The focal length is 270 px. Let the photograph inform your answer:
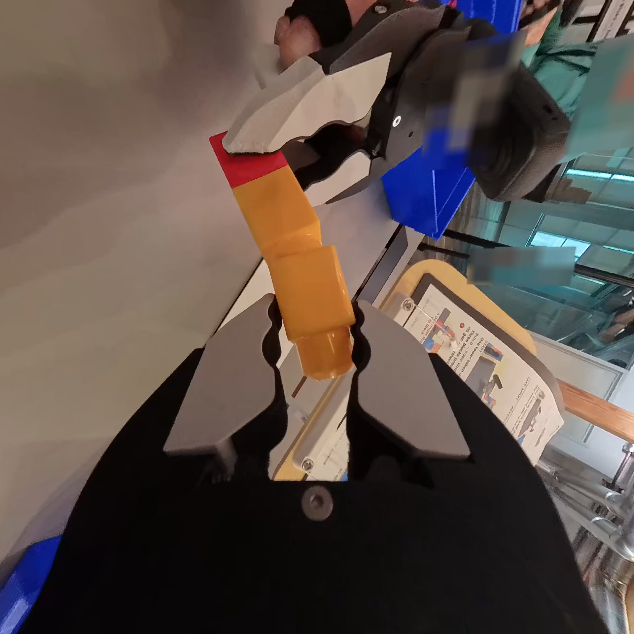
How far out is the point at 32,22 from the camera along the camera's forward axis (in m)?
0.142

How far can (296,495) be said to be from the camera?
5.2cm

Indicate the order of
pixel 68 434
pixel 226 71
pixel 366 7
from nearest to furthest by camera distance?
1. pixel 366 7
2. pixel 226 71
3. pixel 68 434

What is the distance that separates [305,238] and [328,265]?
0.062ft

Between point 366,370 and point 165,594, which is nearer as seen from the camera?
point 165,594

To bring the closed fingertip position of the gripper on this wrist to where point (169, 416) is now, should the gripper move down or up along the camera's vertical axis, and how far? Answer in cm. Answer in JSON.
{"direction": "down", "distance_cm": 3.4}

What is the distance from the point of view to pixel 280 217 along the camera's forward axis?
0.415ft

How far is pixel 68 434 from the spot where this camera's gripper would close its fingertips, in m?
0.281

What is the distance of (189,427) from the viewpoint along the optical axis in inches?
2.66

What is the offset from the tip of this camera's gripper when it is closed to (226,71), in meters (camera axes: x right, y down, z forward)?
(-0.075, -0.194, 0.073)

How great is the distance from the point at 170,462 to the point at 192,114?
258mm

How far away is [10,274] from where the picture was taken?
6.93 inches

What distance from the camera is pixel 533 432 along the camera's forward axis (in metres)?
0.386

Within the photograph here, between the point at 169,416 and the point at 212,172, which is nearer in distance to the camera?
the point at 169,416

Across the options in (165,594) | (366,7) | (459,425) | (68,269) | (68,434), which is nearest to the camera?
(165,594)

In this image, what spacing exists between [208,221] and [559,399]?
0.547m

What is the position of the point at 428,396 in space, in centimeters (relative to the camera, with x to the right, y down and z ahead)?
(3.2, 2.3, 7.7)

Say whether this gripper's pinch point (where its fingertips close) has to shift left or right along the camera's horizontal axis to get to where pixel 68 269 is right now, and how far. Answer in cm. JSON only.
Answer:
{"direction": "left", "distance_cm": 18.4}

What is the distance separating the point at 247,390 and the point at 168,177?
0.222 meters

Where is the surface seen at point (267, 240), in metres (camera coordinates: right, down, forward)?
(-0.023, -0.036, 0.125)

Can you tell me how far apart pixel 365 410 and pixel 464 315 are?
0.972ft

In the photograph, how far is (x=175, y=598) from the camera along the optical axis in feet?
0.130

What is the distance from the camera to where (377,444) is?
7.0 cm

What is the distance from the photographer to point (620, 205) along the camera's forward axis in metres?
4.536

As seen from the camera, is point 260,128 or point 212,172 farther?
point 212,172

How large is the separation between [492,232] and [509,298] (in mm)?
1329

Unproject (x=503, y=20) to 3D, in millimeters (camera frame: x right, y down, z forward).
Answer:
(252, -400, 359)
